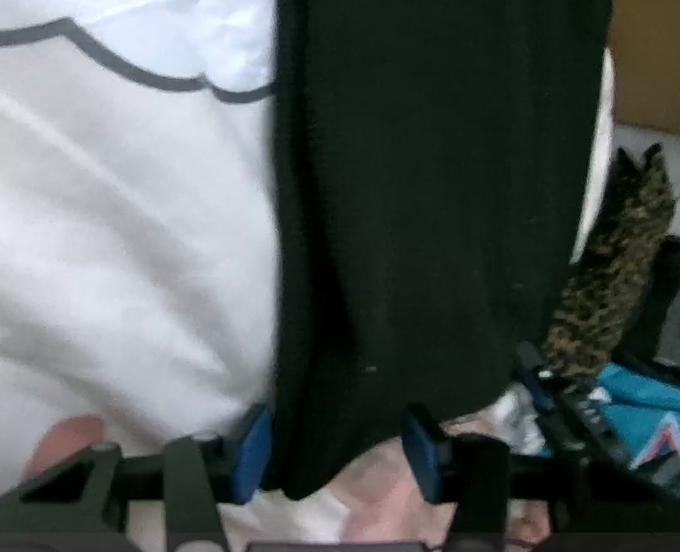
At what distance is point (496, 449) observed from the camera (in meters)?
0.09

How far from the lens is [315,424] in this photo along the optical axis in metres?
0.15

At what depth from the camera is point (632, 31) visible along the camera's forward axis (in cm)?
42.9

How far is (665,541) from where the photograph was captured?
0.05 metres

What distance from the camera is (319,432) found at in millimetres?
153

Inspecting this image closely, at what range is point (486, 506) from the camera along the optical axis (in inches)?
2.81

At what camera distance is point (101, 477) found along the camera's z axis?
0.253 ft

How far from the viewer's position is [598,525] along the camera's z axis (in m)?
0.06
